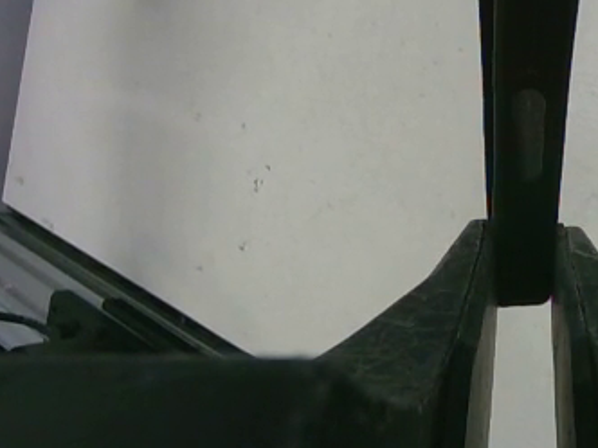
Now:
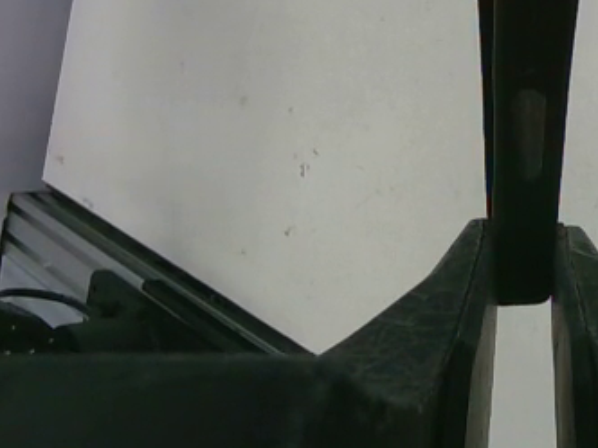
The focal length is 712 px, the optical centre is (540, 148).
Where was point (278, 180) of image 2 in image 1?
[232, 196]
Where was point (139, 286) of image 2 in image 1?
[99, 306]
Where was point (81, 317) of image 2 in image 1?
[42, 338]
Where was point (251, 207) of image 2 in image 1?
[207, 224]
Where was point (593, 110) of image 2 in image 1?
hidden
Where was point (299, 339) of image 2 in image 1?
[256, 353]
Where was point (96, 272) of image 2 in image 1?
[56, 292]
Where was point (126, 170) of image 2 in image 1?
[85, 189]
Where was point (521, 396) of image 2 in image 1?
hidden
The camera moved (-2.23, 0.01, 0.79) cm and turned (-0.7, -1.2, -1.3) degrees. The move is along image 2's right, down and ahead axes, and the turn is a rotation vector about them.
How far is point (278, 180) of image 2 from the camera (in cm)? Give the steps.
Match in image 1: (232, 196)
Lens distortion: small
With the camera's turn undone = (232, 196) rotated by (0.7, 1.2, 1.3) degrees = (249, 180)
Shift in x = 249 − 278 = -29 px
Pixels from centre = 249 − 540 = -291 px
Depth = (focal length × move right − pixels from centre × move ahead) / shift = (712 × (-2.23) − (-291) × 0.79) / (-29) = (-1587.76 − (-229.89)) / (-29) = -1357.87 / (-29) = 46.8 cm
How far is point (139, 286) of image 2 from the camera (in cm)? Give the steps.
Match in image 1: (99, 306)
Lens distortion: too large to triangulate
Estimated depth ≈ 55.3 cm
